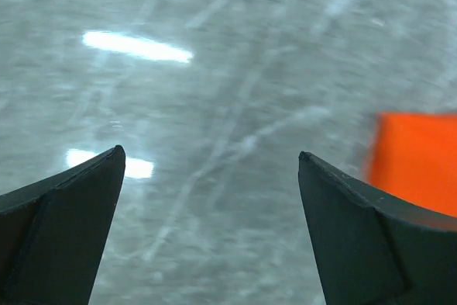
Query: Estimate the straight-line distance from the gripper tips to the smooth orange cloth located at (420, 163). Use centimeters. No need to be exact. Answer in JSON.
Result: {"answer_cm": 28}
